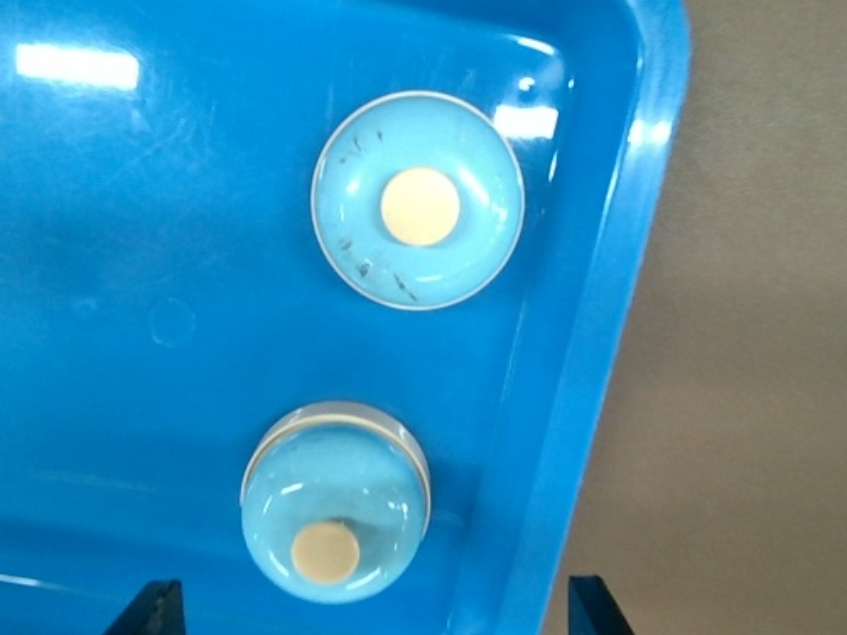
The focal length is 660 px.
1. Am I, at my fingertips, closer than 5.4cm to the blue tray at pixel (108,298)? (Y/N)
N
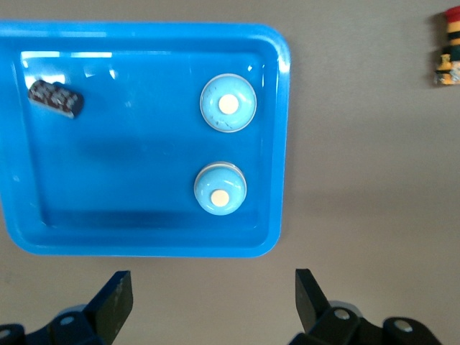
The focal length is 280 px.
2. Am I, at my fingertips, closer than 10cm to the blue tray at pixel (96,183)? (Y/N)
N
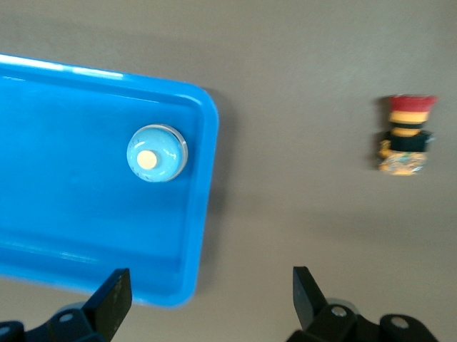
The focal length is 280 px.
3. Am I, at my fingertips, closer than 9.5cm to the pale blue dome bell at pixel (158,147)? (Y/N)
N
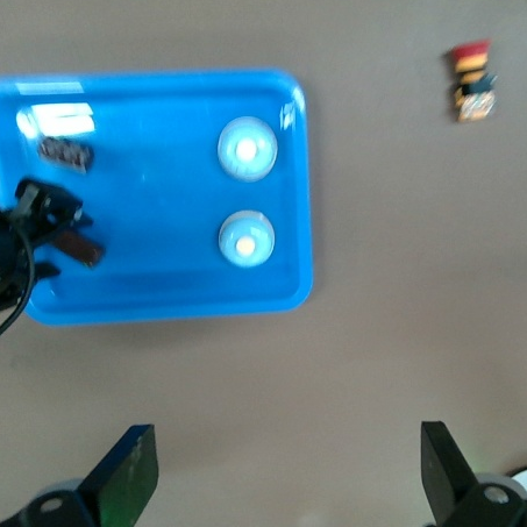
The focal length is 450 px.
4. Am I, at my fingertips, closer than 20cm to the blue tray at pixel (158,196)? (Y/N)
N
